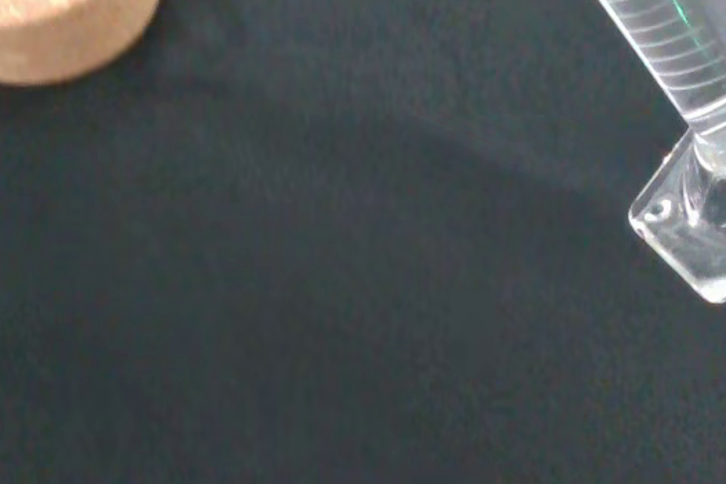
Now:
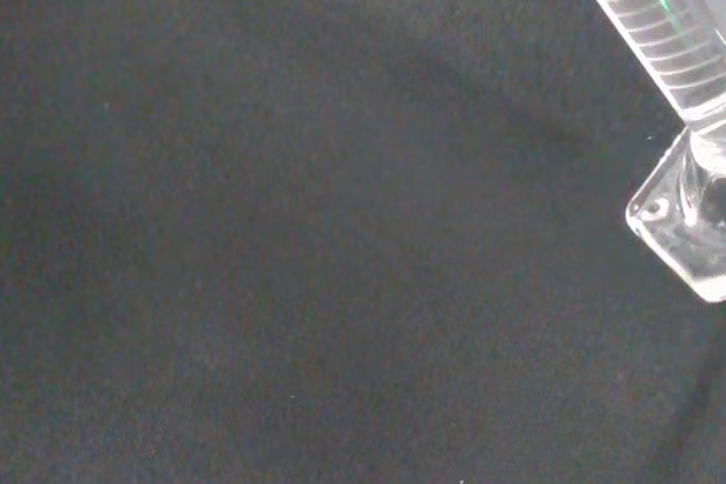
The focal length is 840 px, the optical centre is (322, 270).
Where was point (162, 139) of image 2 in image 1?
[193, 252]
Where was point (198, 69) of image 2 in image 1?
[223, 184]
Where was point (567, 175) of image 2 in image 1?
[602, 242]
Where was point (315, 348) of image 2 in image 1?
[357, 441]
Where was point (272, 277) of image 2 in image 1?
[308, 373]
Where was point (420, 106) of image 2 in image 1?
[441, 193]
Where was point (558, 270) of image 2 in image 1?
[606, 339]
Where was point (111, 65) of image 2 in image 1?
[143, 191]
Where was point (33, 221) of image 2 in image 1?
[76, 341]
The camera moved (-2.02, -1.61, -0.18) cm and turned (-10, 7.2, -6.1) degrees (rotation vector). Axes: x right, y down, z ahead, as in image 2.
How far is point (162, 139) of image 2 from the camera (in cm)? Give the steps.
In image 1: (193, 252)
Lens distortion: small
Corrected for the turn = (193, 252) rotated by (10, -7.2, 6.1) degrees = (89, 80)
Shift in x = 89 − 162 = -73 px
Pixels from centre = 89 − 322 = -233 px
Depth = (focal length × move right − pixels from centre × move ahead) / shift = (840 × (-2.02) − (-233) × (-0.18)) / (-73) = (-1696.8 − 41.94) / (-73) = -1738.74 / (-73) = 23.8 cm
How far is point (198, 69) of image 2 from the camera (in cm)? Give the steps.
In image 1: (223, 184)
Lens distortion: small
Corrected for the turn = (223, 184) rotated by (10, -7.2, 6.1) degrees = (127, 11)
Shift in x = 127 − 198 = -71 px
Pixels from centre = 127 − 322 = -195 px
Depth = (focal length × move right − pixels from centre × move ahead) / shift = (840 × (-2.02) − (-195) × (-0.18)) / (-71) = (-1696.8 − 35.1) / (-71) = -1731.9 / (-71) = 24.4 cm
